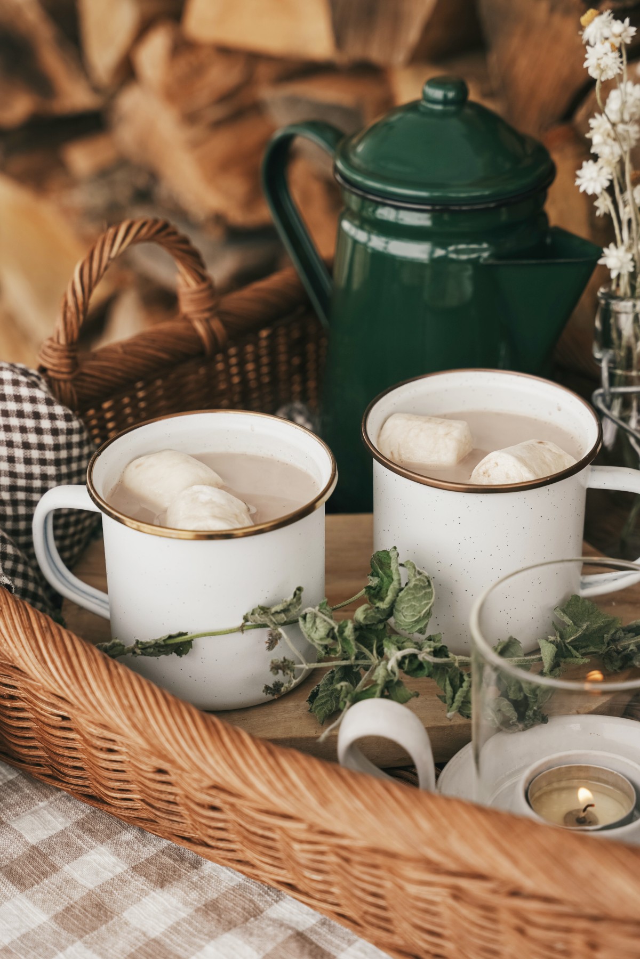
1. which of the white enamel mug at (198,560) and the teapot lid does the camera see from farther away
the teapot lid
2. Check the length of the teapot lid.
8.8 centimetres
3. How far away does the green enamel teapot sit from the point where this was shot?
62.6 centimetres
